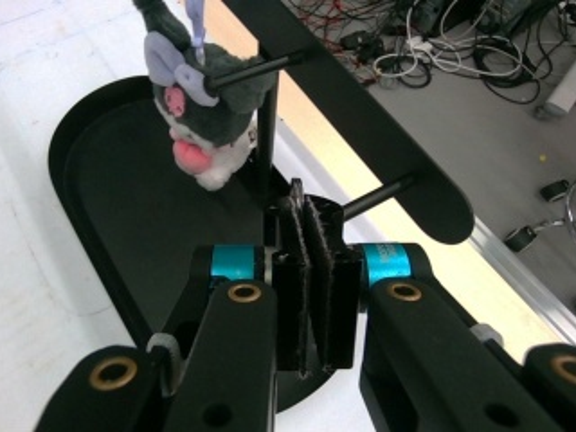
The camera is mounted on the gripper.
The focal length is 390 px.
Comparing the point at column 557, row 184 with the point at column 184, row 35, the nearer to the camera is the point at column 184, row 35.
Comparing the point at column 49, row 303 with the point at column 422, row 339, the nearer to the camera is the point at column 422, row 339.
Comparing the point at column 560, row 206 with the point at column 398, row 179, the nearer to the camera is the point at column 398, row 179.
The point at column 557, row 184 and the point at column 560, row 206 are seven centimetres apart.
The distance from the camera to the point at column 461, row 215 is thirteen centimetres.
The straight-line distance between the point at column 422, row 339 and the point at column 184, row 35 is twenty-one centimetres.
